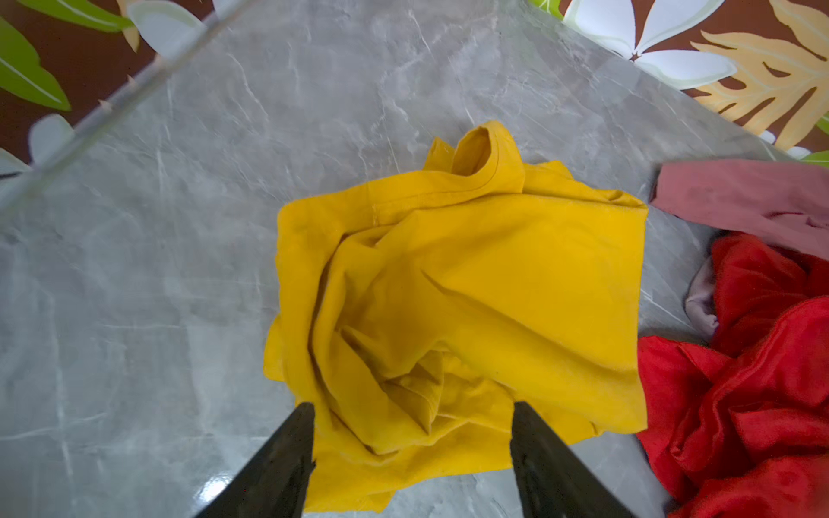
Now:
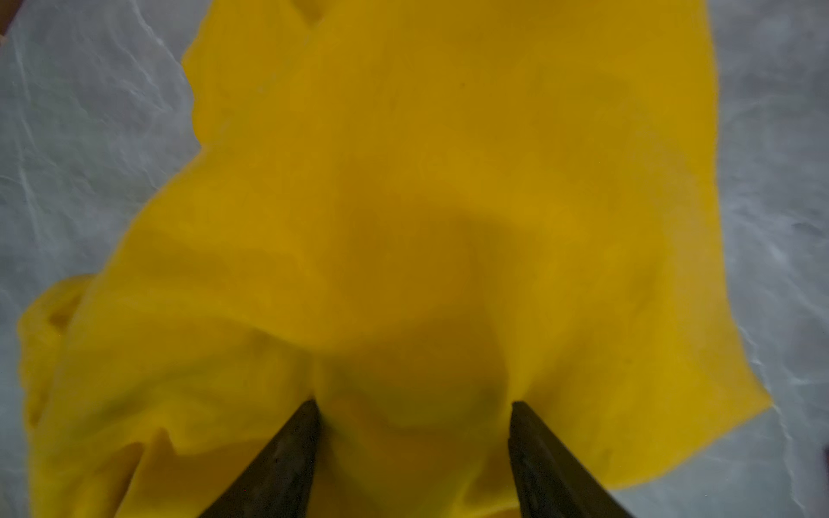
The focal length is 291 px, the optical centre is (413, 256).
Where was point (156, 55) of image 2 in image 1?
[254, 107]
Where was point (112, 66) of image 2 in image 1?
[226, 108]
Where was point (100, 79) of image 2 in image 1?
[218, 113]
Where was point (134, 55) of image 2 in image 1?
[240, 104]
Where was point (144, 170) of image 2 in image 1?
[237, 162]
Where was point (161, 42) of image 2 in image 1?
[257, 101]
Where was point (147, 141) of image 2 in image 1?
[241, 148]
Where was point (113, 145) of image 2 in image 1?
[220, 147]
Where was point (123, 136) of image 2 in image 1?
[226, 143]
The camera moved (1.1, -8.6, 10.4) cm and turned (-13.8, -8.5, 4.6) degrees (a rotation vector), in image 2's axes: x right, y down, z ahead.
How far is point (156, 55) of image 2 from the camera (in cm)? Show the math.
Match in image 1: (254, 107)
Lens distortion: small, but non-square pixels can throw off triangulation
Depth by eye ≈ 15.2 cm
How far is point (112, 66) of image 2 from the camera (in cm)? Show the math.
Match in image 1: (226, 108)
Lens distortion: small, but non-square pixels can throw off triangulation
Depth by eye ≈ 15.2 cm
